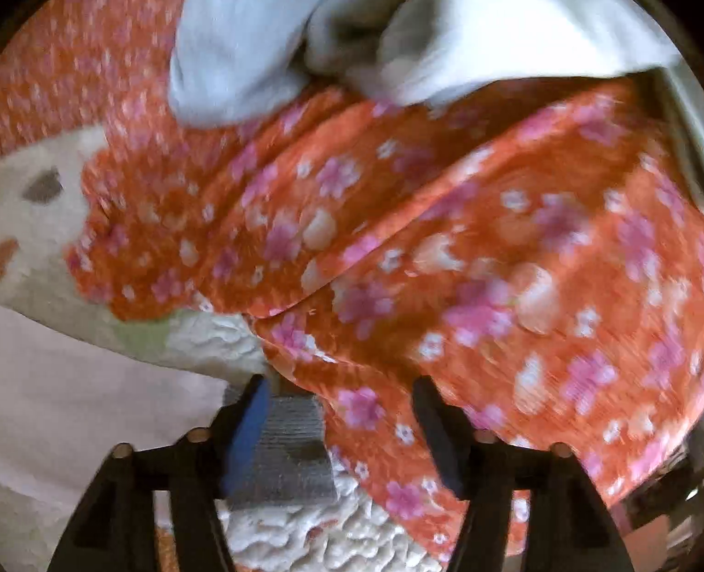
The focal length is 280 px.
Find the depth of the spot at (194, 364). Roughly is fine. Reply in plain English. Answer: That's 17 cm.
What distance separates the spot at (230, 466) from the camera? Roughly is fine. Reply in plain English. Answer: 6 cm, roughly.
how far away is the spot at (267, 136) from the camera in this shot
Roughly is fine. Reply in plain English. Answer: About 18 cm from the camera.
Does the spot at (289, 484) or the spot at (431, 404) sit farther from the camera? Reply in plain English. Answer: It would be the spot at (289, 484).
